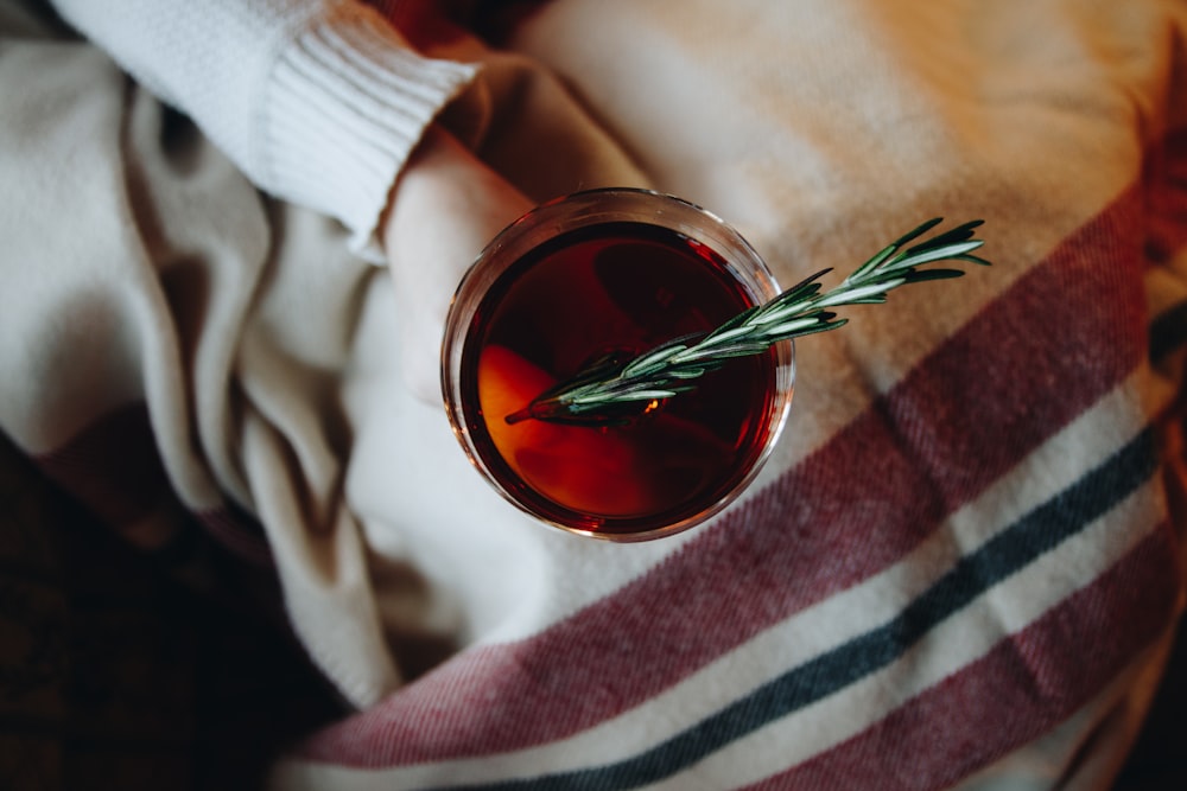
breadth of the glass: 86 millimetres.
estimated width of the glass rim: 86 millimetres.
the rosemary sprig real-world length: 109 millimetres.
